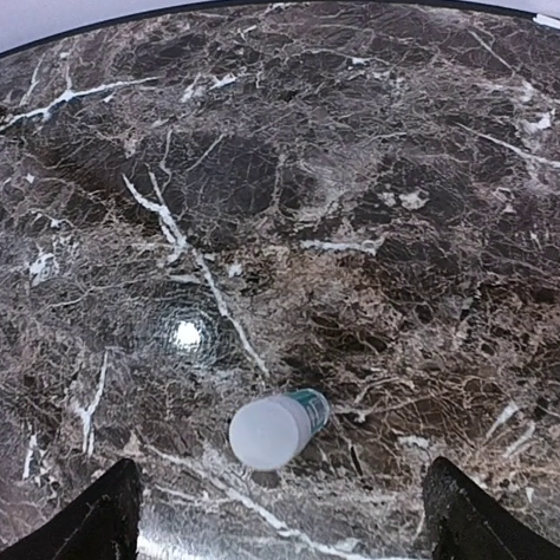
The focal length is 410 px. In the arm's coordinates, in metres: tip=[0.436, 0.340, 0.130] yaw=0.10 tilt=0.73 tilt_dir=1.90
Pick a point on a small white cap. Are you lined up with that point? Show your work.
Small white cap: pixel (264, 430)
Spot straight below the gripper: (300, 463)
Gap right in the picture ≈ -0.011 m
Gap up in the picture ≈ 0.011 m
Picture right, in the arm's axes = (cos(yaw), sin(yaw)) = (cos(0.10), sin(0.10)) = (0.995, 0.100)
Picture up, in the arm's axes = (-sin(yaw), cos(yaw)) = (-0.100, 0.995)
Move = gap right * picture right + gap up * picture up = -0.011 * (0.995, 0.100) + 0.011 * (-0.100, 0.995) = (-0.012, 0.010) m
New position = tip + move = (0.436, 0.340) + (-0.012, 0.010) = (0.424, 0.350) m
Distance to move = sqrt((-0.012)^2 + 0.010^2) = 0.016 m
Lined up (within 0.02 m)? 0.016 < 0.02, so yes
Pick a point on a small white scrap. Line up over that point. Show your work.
Small white scrap: pixel (540, 19)
Spot straight below the gripper: (300, 463)
Gap right in the picture ≈ 0.187 m
Gap up in the picture ≈ 0.277 m
Picture right, in the arm's axes = (cos(yaw), sin(yaw)) = (cos(0.10), sin(0.10)) = (0.995, 0.100)
Picture up, in the arm's axes = (-sin(yaw), cos(yaw)) = (-0.100, 0.995)
Move = gap right * picture right + gap up * picture up = 0.187 * (0.995, 0.100) + 0.277 * (-0.100, 0.995) = (0.158, 0.294) m
New position = tip + move = (0.436, 0.340) + (0.158, 0.294) = (0.594, 0.634) m
Distance to move = sqrt(0.158^2 + 0.294^2) = 0.334 m
Lined up already (within 0.02 m)? 0.334 >= 0.02, so no
